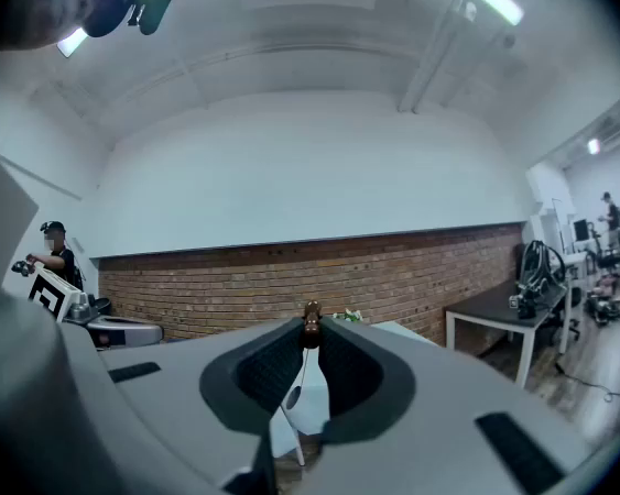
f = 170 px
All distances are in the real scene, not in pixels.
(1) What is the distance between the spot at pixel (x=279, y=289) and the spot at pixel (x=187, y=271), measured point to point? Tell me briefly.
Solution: Around 0.81 m.
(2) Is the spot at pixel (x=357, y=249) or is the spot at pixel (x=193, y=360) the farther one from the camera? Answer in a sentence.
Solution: The more distant is the spot at pixel (x=357, y=249).
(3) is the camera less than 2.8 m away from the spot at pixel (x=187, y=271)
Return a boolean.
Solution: true
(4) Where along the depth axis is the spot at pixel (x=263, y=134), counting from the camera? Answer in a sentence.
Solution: The depth is 1.25 m.
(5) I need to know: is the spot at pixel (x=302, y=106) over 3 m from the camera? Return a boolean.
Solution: false
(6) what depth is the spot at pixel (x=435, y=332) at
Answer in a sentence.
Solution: That's 1.14 m.
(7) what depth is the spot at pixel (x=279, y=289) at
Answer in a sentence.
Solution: I'd say 1.20 m.
